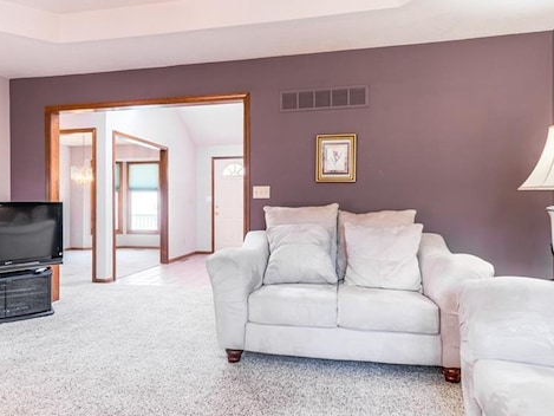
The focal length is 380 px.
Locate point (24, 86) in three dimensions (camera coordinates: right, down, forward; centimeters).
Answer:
(-271, -130, 391)

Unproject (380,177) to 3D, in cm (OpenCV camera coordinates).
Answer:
(88, -26, 326)

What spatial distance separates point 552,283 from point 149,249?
7.87m

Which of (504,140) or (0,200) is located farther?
(0,200)

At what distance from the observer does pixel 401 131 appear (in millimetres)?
3223

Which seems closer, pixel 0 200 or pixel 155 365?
pixel 155 365

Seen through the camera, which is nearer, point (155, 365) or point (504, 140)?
point (155, 365)

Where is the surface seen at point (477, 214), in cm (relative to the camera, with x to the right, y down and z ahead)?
(161, 5, 312)

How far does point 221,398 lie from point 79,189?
26.1 ft

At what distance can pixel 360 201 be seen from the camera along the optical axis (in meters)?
3.30

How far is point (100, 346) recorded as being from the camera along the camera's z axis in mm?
2697

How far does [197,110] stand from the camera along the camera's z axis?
6.60m

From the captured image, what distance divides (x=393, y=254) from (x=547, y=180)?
3.14ft

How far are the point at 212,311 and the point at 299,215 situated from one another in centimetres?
138

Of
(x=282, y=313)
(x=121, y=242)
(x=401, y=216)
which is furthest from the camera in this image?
(x=121, y=242)

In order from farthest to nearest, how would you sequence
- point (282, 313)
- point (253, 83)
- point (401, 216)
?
point (253, 83) → point (401, 216) → point (282, 313)

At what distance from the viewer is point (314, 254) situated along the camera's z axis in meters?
2.66

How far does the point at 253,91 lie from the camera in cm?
346

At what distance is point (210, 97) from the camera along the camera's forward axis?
3534 millimetres

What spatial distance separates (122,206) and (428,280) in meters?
7.82

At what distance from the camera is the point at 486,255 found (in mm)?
3121

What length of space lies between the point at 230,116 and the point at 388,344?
5.28m

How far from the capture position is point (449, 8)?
2582 mm
